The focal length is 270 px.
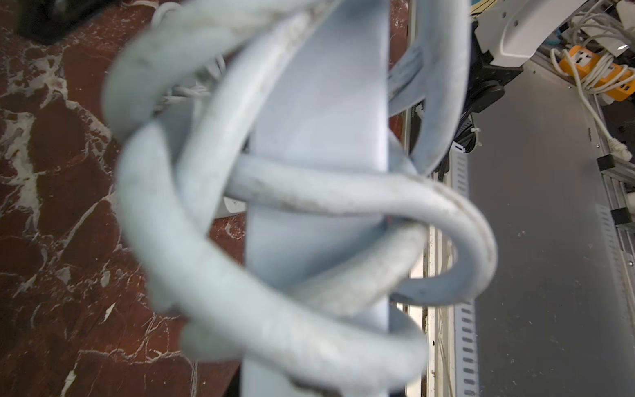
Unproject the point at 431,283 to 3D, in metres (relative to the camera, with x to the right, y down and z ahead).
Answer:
(0.029, 0.020, 0.072)

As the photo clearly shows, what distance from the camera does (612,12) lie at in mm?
931

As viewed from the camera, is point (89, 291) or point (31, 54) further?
point (31, 54)

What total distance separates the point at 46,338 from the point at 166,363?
97 mm

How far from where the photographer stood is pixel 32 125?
265mm

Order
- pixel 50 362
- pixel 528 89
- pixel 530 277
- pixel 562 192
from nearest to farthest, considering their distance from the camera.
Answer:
1. pixel 50 362
2. pixel 530 277
3. pixel 562 192
4. pixel 528 89

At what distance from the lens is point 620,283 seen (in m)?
0.535

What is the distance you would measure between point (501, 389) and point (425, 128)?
1.494ft

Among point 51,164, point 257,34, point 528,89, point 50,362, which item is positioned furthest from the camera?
point 528,89

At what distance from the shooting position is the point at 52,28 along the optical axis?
0.113 metres

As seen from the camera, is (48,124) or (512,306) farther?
(512,306)

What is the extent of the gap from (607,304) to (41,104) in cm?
86.9

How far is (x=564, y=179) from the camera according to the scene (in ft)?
1.865

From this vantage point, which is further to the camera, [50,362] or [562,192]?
[562,192]

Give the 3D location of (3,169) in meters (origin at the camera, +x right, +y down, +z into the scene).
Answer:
(-0.291, -0.026, 0.248)

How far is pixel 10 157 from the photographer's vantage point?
9.93 inches

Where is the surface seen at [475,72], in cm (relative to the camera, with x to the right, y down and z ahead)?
(19.4, -14.5, 33.2)

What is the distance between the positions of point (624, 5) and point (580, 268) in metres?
1.031

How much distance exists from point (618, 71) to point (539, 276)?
564mm

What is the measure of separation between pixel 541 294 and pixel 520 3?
1.324 feet

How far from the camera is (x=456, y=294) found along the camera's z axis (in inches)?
2.76

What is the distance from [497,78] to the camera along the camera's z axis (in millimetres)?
339

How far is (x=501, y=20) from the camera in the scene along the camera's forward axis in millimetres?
297
